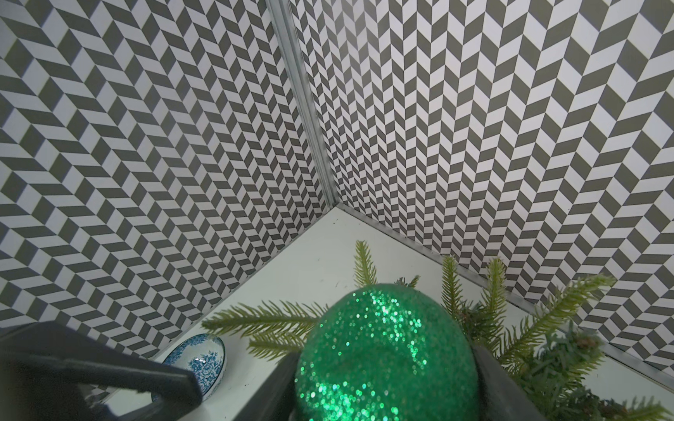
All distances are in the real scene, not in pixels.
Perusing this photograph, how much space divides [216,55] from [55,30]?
189mm

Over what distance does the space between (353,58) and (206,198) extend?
0.389 m

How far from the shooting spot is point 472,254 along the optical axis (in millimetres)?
495

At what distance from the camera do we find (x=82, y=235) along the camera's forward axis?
0.459 meters

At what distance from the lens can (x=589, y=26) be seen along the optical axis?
22.9cm

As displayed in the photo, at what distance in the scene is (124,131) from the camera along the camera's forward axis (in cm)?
44.8

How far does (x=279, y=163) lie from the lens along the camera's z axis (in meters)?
0.659

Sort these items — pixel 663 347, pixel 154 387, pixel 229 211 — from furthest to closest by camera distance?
pixel 229 211 > pixel 663 347 > pixel 154 387

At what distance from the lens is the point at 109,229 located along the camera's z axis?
1.570 ft

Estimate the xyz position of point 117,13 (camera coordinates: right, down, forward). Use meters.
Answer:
(-0.300, -0.253, 0.399)

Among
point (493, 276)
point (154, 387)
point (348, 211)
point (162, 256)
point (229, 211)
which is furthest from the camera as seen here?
point (348, 211)

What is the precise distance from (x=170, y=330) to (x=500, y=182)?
0.719 m

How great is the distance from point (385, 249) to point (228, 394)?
1.387ft

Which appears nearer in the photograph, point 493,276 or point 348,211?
point 493,276

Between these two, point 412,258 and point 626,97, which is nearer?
point 626,97

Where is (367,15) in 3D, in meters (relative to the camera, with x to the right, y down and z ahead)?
(0.049, -0.282, 0.405)

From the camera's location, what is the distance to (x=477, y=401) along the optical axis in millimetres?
64

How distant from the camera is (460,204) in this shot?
454mm

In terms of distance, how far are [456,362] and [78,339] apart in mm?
149

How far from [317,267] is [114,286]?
38.0 cm

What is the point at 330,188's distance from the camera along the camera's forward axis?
763 millimetres

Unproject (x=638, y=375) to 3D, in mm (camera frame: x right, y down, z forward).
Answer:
(502, 257, 373)

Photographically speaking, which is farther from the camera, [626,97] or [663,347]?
[663,347]
